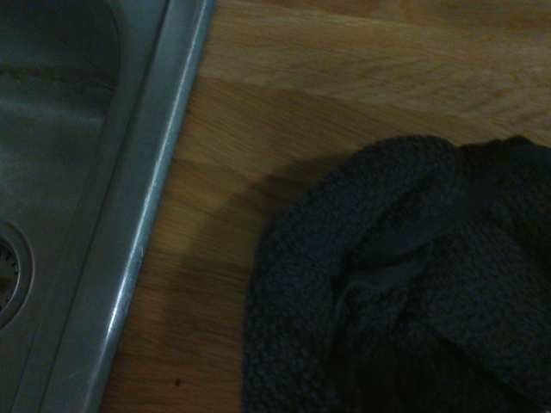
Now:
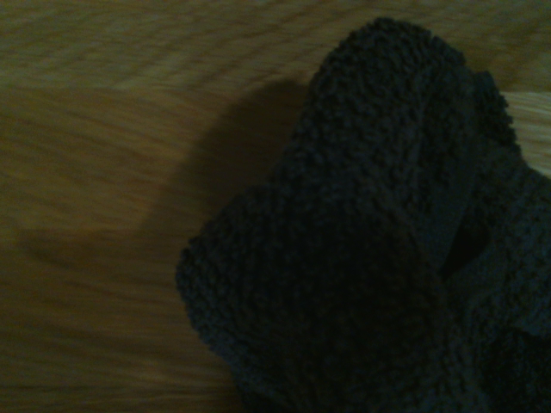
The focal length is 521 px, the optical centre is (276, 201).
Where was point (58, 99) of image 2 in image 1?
[429, 119]
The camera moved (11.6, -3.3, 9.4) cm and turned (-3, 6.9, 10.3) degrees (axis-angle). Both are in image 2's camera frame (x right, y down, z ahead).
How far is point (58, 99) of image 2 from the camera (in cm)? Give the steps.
In image 1: (429, 119)
Lens distortion: small
Corrected for the turn = (429, 119) rotated by (3, -6.9, -10.3) degrees = (345, 73)
Disparity in x = 345 - 58 = 287 px
Pixels from centre = 345 - 276 = 69 px
Depth = (focal length × move right - pixels from centre × move ahead) / disparity = (521 × 11.6 - 69 × 9.4) / 287 = (6043.6 - 648.6) / 287 = 5395 / 287 = 18.8 cm
